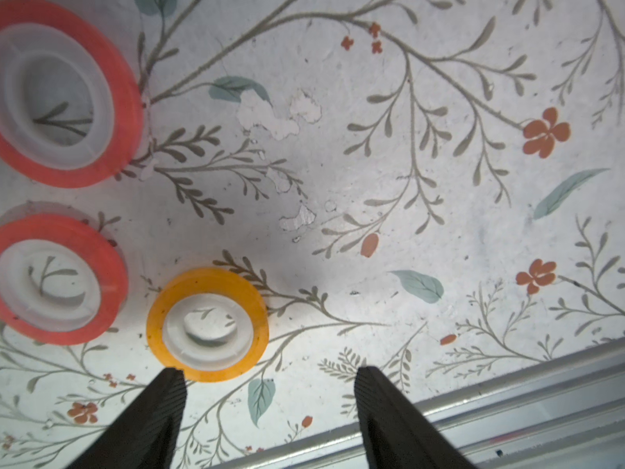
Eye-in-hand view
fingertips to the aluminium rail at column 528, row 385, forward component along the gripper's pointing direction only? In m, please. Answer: 0.036 meters.
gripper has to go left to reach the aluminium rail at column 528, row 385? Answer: No.
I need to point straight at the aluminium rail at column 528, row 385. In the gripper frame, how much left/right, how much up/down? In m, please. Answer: 0.147 meters right / 0.055 meters down.
